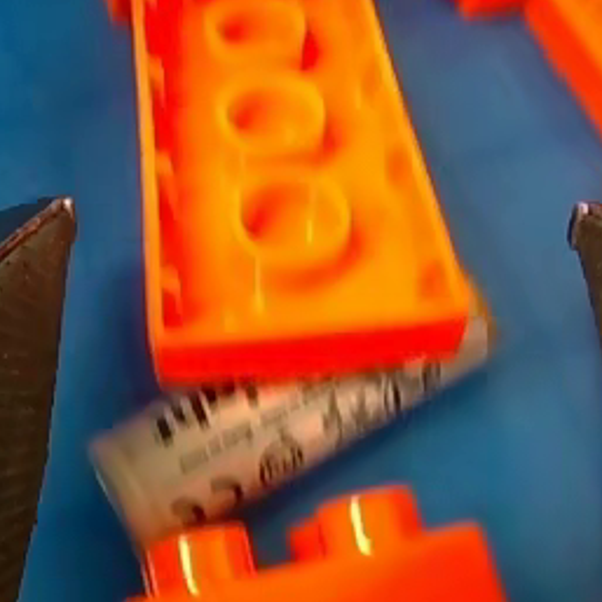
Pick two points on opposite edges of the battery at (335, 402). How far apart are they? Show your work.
Real size ≈ 5.3 cm
Endpoints: (104, 490), (490, 344)
Size in the image = √((490 - 104)² + (490 - 344)²) = 413 px
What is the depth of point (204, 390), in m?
0.110
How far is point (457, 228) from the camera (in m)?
0.131
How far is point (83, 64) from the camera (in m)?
0.137
